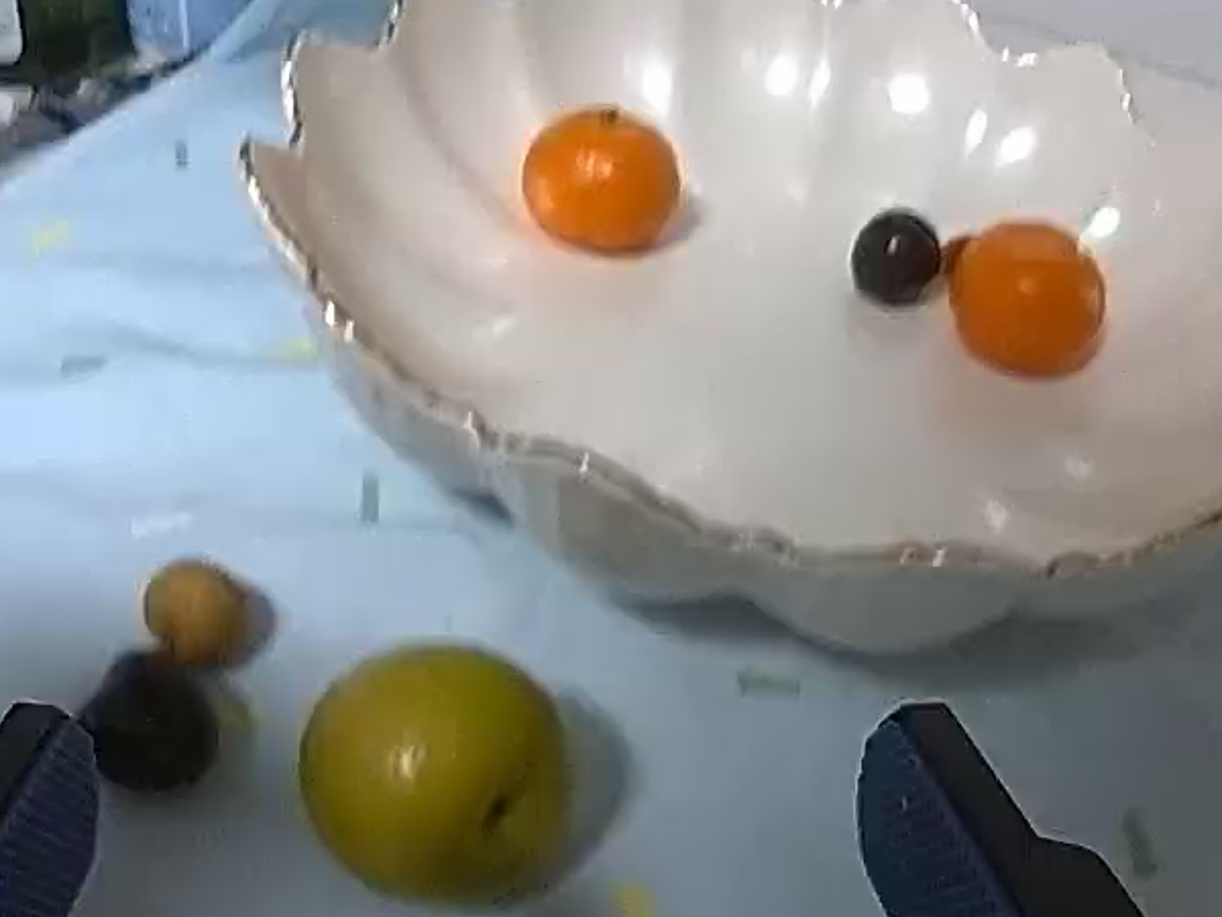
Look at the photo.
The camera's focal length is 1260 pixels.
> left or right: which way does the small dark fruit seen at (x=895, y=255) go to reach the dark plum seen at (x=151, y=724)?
left
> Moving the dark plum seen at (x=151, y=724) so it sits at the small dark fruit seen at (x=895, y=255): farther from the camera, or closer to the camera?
farther
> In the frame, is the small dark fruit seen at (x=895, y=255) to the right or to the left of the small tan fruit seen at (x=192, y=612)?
right
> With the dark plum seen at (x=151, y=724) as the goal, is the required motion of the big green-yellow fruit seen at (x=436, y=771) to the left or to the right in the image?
left
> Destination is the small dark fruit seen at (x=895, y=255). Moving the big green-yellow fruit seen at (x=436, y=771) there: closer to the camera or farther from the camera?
farther
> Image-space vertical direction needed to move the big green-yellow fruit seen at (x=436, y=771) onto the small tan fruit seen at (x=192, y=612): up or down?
up
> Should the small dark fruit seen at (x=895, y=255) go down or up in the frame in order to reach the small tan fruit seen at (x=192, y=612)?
down
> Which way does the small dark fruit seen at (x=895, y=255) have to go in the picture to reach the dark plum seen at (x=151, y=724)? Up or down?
down
